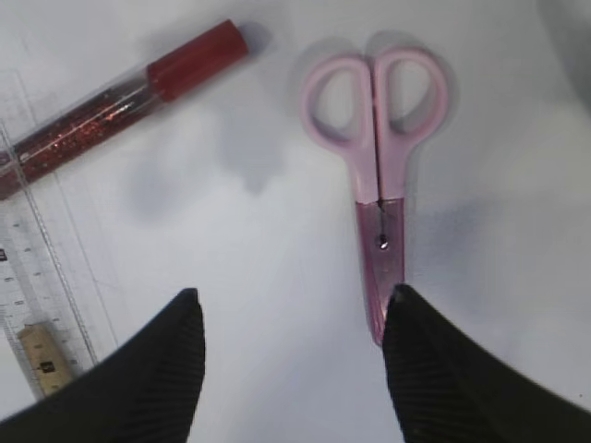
Lining the jaws up with the scissors at (376, 154) requires a translation of 0.033 m right and 0.019 m up.
Only counting the approach direction, the scissors at (376, 154) is forward of the fingertip plane by 0.066 m.
